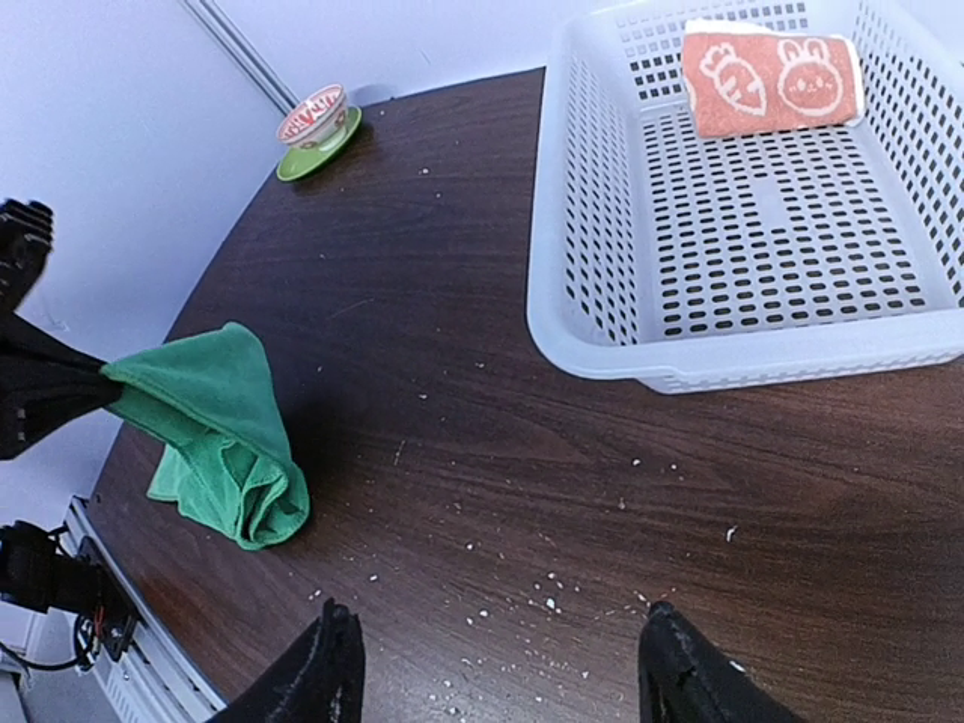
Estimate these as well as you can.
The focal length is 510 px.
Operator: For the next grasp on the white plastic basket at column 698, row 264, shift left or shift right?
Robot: right
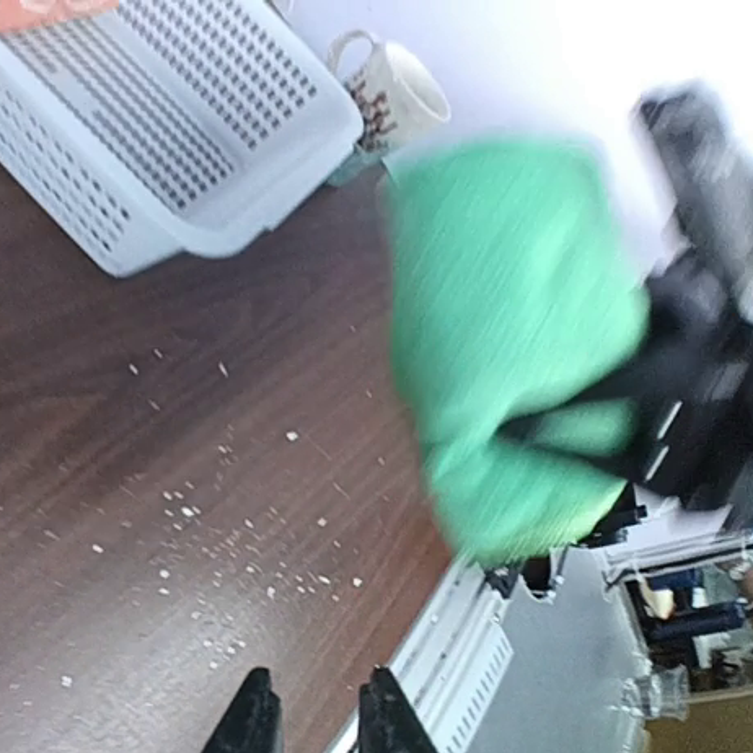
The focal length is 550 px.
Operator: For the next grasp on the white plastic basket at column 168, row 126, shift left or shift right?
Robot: left
